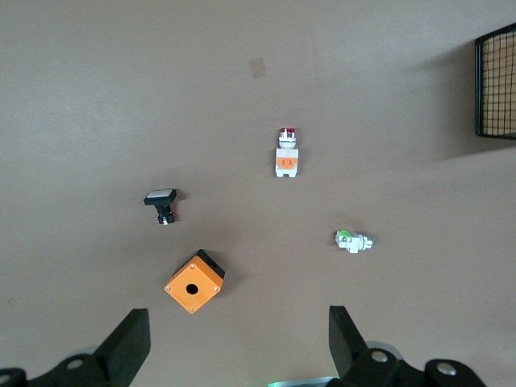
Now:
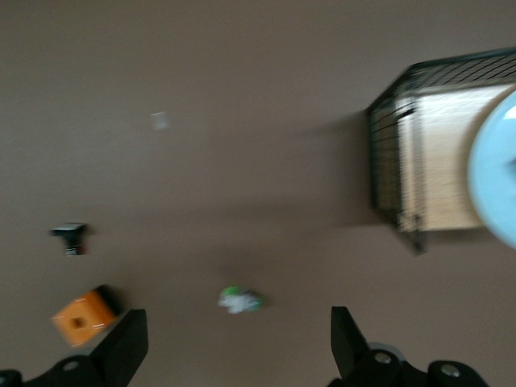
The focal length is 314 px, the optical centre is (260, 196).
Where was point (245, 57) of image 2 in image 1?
out of view
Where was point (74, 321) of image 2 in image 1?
[188, 287]
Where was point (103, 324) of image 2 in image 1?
[217, 287]
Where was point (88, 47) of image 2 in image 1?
out of view
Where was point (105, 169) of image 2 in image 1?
[197, 127]
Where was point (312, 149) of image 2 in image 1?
[422, 84]
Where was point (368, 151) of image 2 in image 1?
[477, 81]
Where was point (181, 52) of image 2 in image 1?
out of view
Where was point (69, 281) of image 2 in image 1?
[161, 252]
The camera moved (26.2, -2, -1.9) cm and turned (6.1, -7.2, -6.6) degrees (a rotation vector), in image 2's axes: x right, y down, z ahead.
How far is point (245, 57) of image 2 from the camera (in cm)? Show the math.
Same point in image 1: out of view, so can't triangulate
Depth ≈ 50.5 cm
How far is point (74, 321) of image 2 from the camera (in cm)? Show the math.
Same point in image 1: (188, 287)
Lens distortion: small
With the camera's turn undone = (188, 287) rotated by (-6.1, 7.2, 6.6) degrees = (215, 315)
Disparity in x = 215 - 74 = 141 px
Pixels from centre = 215 - 260 = -45 px
Depth = (focal length * move right - pixels from centre * move ahead) / disparity = (314 * 26.2 - (-45) * (-1.9)) / 141 = (8226.8 - 85.5) / 141 = 8141.3 / 141 = 57.7 cm
